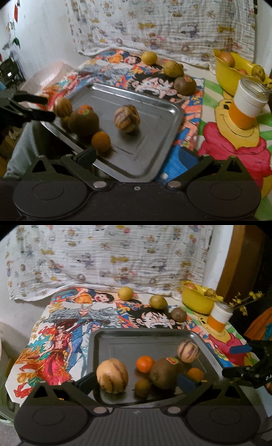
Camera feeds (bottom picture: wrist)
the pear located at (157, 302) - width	3in.
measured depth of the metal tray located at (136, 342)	12in.
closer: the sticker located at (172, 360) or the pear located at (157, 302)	The sticker.
